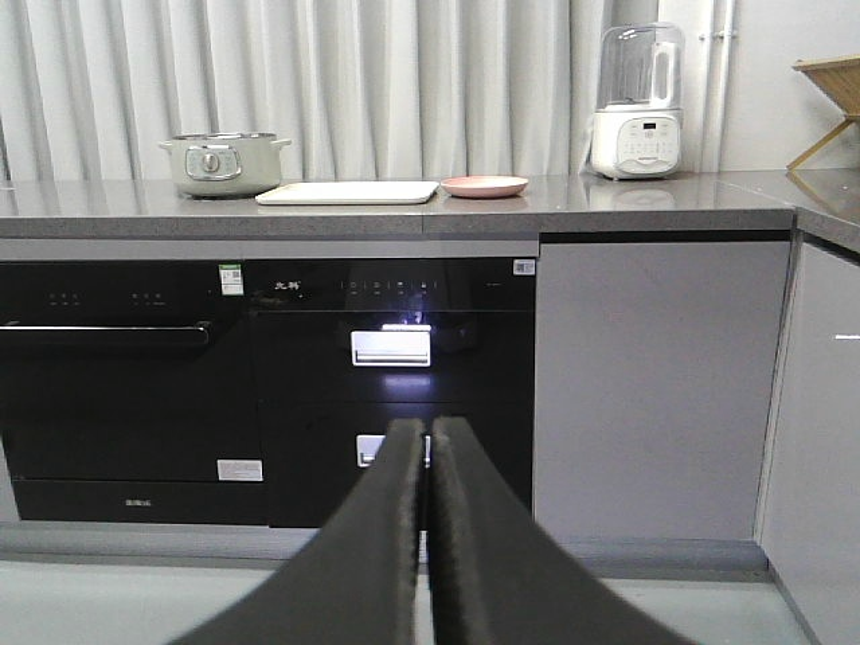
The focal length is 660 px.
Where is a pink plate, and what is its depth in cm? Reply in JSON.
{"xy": [484, 186], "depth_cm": 152.6}
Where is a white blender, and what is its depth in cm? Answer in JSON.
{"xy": [640, 108], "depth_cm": 162.3}
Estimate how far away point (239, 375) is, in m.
1.42
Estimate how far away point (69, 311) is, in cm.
140.2
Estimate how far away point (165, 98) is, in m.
1.91
